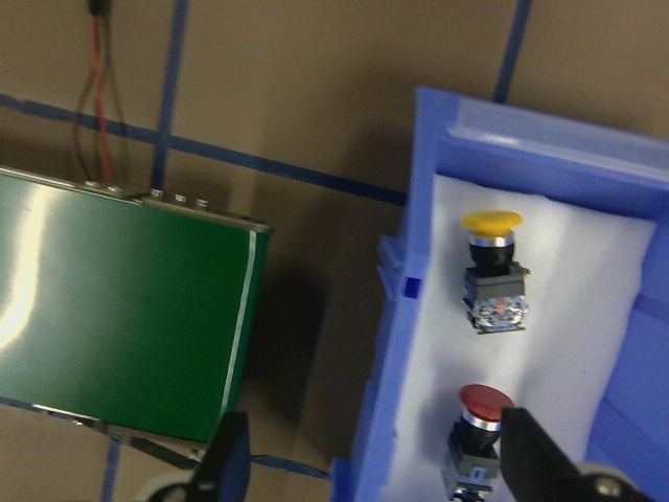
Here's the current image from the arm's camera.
the blue bin @ (484, 143) depth along approach from fingertips ... 15.9 centimetres
the yellow button @ (486, 224) from gripper fingertips ... 20.6 centimetres
lateral gap from the fingertips to the blue bin @ (484, 143) ... 8.2 centimetres to the right
Up or down in image to aim the fingers at the blue bin @ (484, 143) ... up
the red button @ (484, 402) approach-axis distance ahead of gripper ... 17.4 centimetres
